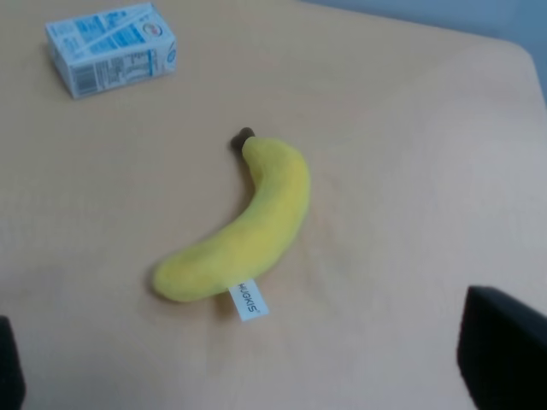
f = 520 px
Input: Okay, how far behind point <205, 225> does point <291, 70> sit?
Output: 123 millimetres
Input: Okay, how far behind point <114, 264> does point <322, 137> sit?
Output: 106 millimetres
Input: Okay, how far behind point <512, 282> does point <464, 93> sit?
Output: 128 millimetres
